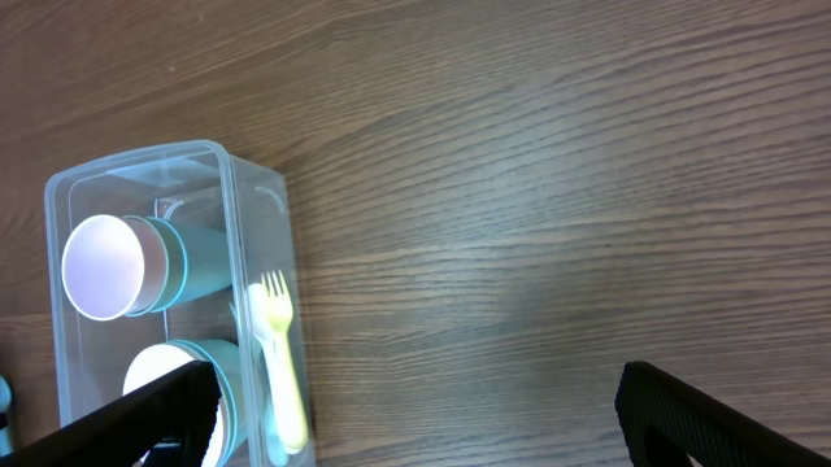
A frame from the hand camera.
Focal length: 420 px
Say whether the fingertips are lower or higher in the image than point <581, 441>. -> higher
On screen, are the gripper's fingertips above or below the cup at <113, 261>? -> below
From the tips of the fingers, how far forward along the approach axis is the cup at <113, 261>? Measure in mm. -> 187
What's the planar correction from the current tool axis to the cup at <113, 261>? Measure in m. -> 0.213 to the left and 0.071 down
